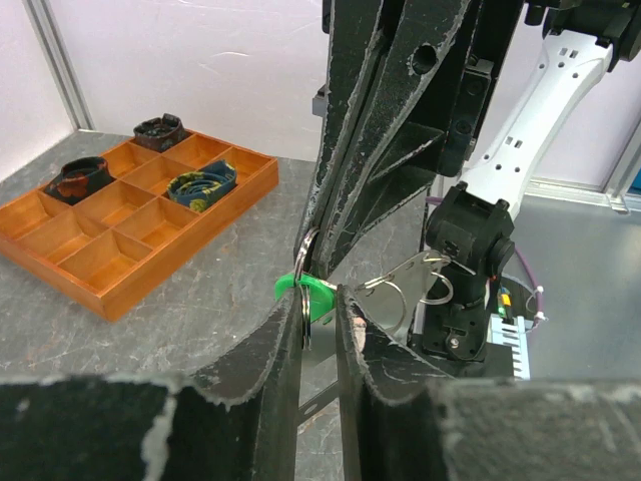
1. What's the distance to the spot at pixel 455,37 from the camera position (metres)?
0.139 metres
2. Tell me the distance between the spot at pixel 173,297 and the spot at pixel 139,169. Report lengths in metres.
0.248 metres
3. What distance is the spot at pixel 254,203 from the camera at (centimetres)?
68.8 centimetres
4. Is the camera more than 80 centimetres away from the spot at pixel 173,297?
no
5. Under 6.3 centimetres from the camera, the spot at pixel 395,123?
no
